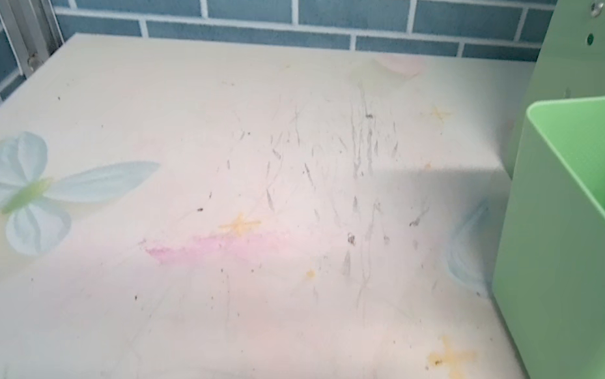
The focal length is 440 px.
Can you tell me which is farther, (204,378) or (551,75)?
(551,75)

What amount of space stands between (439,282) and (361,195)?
3.10 inches

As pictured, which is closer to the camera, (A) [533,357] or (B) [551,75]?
(A) [533,357]

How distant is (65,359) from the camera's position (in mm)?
212

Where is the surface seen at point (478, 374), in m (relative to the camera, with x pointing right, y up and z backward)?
(0.082, -0.080, -0.192)

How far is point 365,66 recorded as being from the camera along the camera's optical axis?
0.425 metres

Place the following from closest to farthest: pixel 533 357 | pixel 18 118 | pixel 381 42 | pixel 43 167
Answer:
pixel 533 357 < pixel 43 167 < pixel 18 118 < pixel 381 42

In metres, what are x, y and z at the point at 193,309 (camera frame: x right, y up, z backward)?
(-0.051, -0.055, -0.229)

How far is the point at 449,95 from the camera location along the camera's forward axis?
0.387 meters

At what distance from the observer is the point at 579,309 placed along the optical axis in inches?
5.31

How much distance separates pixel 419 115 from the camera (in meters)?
0.361

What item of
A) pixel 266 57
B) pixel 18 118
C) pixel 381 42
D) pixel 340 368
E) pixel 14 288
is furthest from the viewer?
pixel 381 42

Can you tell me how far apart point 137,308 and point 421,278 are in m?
0.144

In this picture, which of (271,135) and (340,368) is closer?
(340,368)

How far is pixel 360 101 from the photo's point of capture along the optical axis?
0.377 m

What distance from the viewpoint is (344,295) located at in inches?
9.01

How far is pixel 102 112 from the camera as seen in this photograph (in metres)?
0.367

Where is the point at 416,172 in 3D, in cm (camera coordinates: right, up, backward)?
(8.3, 1.0, -30.5)

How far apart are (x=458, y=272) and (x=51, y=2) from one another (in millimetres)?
468

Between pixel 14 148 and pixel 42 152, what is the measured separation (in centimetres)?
1.9

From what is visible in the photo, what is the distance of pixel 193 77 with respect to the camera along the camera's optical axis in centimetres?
40.4

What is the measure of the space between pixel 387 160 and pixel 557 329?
179 mm

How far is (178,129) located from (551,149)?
0.272 metres
